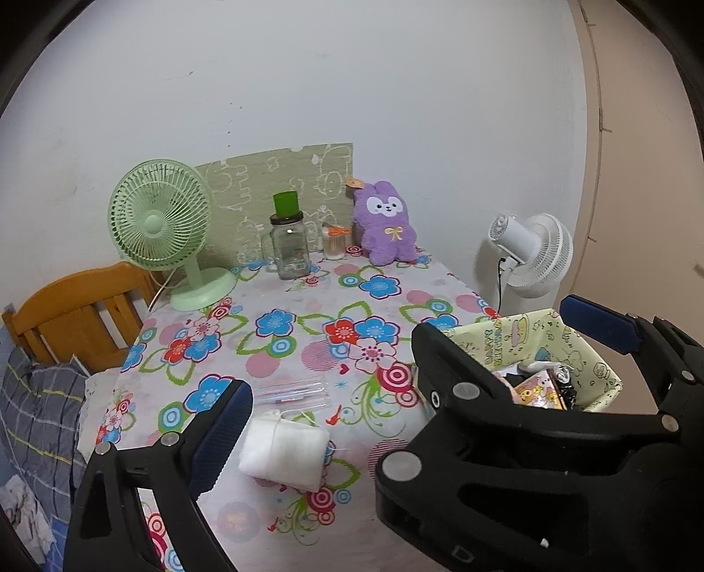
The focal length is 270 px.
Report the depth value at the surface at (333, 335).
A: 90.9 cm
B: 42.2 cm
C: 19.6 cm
B
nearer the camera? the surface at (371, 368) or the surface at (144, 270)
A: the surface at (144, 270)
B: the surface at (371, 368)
B
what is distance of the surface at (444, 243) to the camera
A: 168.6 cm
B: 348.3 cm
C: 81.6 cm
C
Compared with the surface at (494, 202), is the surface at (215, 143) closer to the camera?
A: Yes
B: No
A
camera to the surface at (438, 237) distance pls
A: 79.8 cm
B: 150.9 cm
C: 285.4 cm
A
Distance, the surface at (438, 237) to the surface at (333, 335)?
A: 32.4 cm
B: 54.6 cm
B
